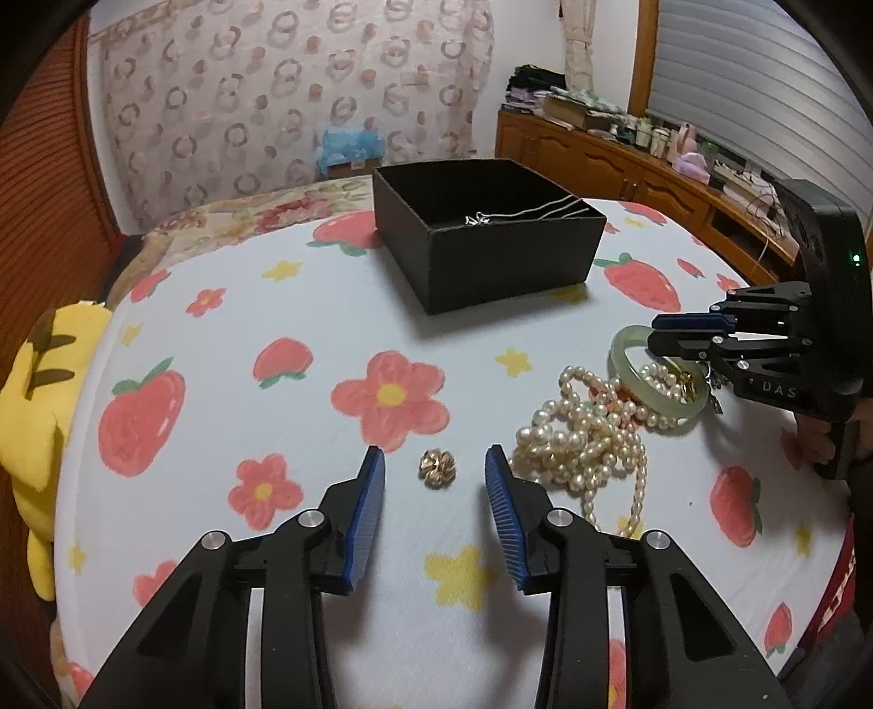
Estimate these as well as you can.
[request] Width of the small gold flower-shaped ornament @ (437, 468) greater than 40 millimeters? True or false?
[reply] false
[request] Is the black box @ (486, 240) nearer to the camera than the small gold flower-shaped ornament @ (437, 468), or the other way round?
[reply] the small gold flower-shaped ornament
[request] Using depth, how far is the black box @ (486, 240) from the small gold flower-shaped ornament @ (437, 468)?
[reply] about 4.6 inches
